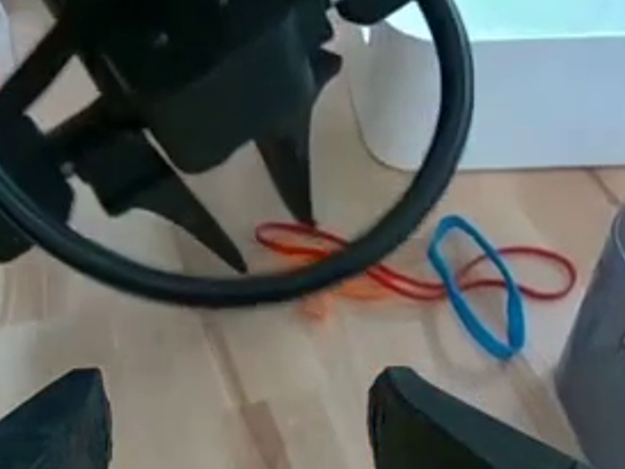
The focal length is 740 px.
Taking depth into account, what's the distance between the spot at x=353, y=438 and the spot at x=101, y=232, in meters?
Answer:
~0.152 meters
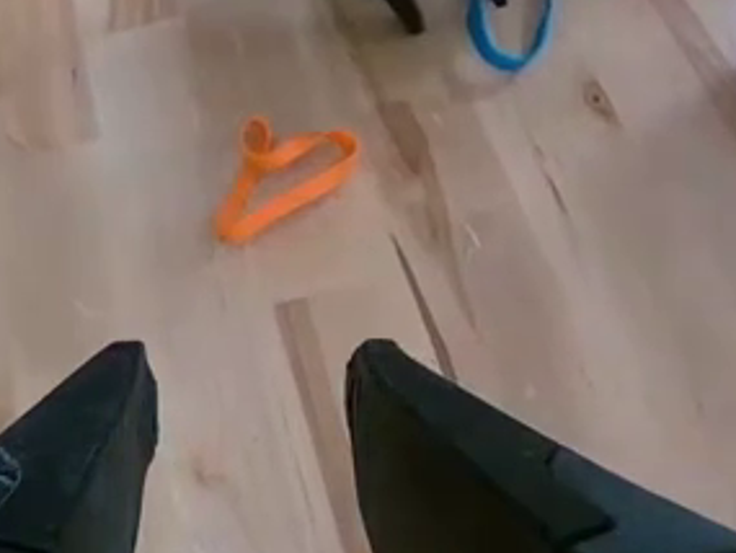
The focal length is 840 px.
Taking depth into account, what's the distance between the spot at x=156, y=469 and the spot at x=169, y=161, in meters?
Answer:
~0.109 meters
